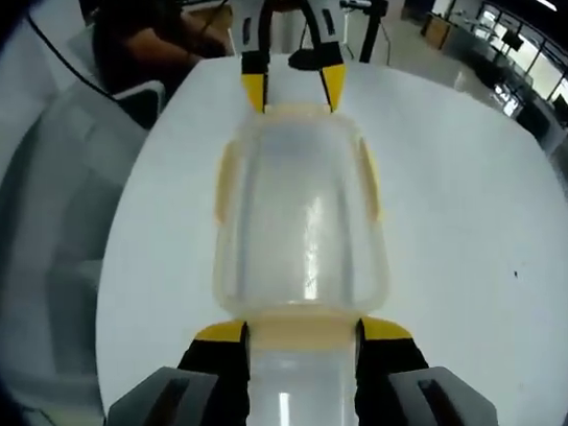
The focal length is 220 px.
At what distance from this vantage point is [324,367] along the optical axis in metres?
0.168

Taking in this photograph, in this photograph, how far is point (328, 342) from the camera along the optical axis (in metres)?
0.106

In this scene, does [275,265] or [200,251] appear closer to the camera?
[275,265]

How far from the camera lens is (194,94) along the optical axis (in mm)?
345

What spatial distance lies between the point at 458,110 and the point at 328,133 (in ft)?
1.307

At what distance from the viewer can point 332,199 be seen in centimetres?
21.8

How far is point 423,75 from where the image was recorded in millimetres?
1912

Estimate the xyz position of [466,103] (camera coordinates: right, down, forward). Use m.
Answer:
(0.486, -0.303, 0.391)

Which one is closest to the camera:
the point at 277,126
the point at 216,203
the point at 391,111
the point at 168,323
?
the point at 168,323

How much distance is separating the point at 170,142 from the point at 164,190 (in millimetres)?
87

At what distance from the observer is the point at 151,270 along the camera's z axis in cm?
20.7

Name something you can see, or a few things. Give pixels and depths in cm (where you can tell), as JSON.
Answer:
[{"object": "seated person", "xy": [156, 31]}, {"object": "round white table", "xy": [465, 229], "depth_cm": 22.8}, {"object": "clear rectangular plastic food container", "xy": [300, 215]}]

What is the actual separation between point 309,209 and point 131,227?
0.719 ft

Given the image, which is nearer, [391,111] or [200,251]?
[200,251]

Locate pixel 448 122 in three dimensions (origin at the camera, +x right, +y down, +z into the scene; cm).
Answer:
(33.3, -18.9, 33.3)

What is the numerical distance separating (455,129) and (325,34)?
36.3cm

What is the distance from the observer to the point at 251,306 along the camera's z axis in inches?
6.82

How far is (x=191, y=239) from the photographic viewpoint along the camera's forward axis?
224 mm
